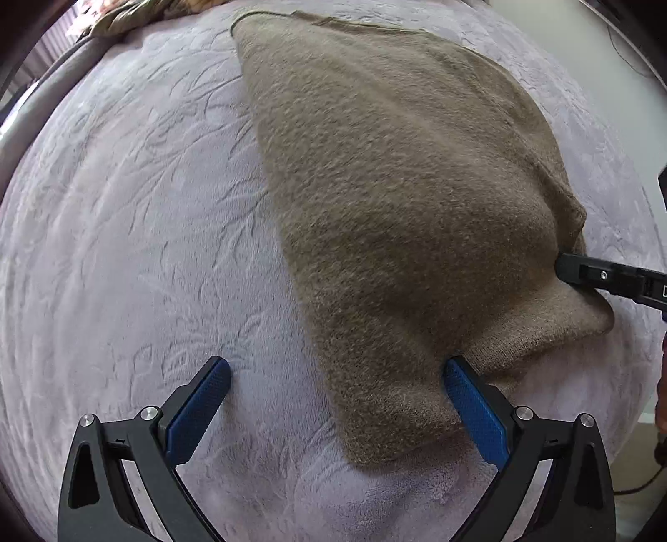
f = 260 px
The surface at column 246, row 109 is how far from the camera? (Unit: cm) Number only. 13.4
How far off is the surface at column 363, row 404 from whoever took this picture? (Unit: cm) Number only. 10.6
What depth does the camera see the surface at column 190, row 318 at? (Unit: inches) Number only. 4.4
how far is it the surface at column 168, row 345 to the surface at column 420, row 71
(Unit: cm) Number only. 24.4
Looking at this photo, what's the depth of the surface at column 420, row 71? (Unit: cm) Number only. 13.7
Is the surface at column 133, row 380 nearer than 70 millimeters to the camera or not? No
